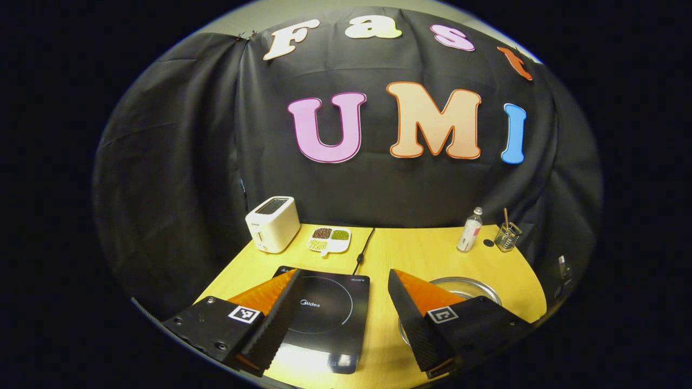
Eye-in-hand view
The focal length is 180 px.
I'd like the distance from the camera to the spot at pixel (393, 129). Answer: 52.6 cm
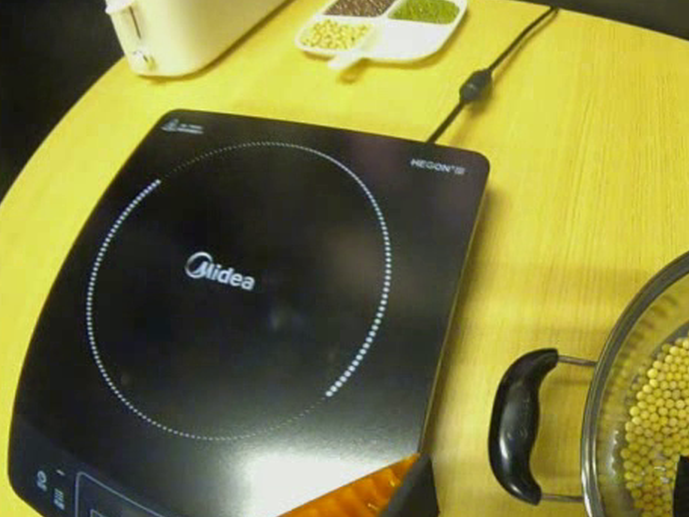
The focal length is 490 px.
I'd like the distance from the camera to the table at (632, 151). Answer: 33.5 cm
